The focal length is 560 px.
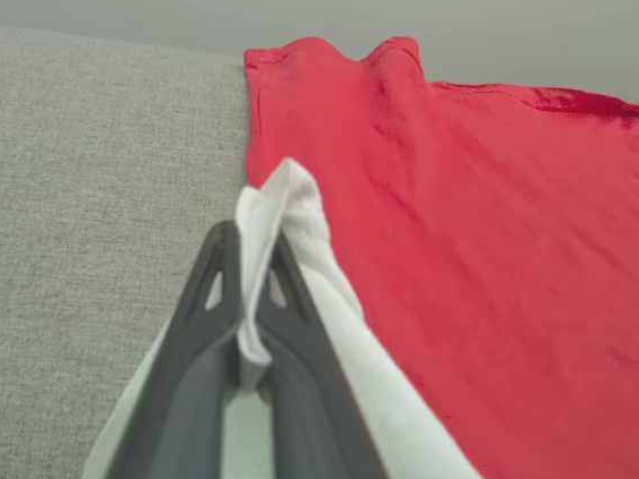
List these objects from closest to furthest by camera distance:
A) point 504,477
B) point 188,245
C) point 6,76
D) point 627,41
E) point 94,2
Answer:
point 504,477 < point 188,245 < point 6,76 < point 94,2 < point 627,41

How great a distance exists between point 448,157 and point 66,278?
218 mm

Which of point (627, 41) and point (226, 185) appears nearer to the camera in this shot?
point (226, 185)

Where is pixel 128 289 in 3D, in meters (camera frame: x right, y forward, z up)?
(-0.071, 0.199, -0.019)

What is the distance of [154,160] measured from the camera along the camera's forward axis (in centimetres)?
25.7

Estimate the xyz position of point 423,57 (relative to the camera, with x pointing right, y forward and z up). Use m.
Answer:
(0.117, 0.645, 0.209)

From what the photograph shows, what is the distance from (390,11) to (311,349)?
0.592 meters

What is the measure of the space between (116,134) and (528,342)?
207 millimetres

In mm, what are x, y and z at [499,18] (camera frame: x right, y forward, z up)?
(194, 626, 242)

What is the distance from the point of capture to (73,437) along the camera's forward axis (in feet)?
0.521

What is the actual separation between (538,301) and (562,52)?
510 millimetres

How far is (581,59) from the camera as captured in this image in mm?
673

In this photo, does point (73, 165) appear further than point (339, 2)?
No

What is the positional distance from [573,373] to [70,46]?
333 mm

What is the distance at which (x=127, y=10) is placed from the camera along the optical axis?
0.566m

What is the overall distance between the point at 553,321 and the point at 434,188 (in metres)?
0.086

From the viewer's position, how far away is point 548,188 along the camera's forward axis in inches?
12.82

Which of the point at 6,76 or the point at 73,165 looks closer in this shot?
the point at 73,165

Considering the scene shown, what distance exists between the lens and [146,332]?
7.44 inches

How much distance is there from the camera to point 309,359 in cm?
7.8

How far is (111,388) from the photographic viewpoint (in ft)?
0.564

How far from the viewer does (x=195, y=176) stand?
0.255 m

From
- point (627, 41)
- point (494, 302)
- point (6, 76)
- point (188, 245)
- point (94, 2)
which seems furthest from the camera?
point (627, 41)
